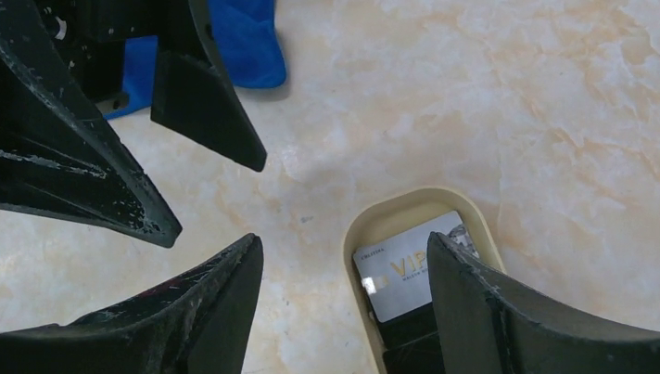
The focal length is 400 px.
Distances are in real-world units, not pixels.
The distance from pixel 187,201 to pixel 587,258 is 32.5 centimetres.
Pixel 645,201 appears at a camera distance of 28.3 centimetres.
By my estimate, pixel 187,201 is 35.9 centimetres from the camera.
The distance from the camera to pixel 587,258 comes out to 28.0 centimetres.
Compared with pixel 577,175, pixel 352,119 is farther from the lens by 5.2 centimetres.
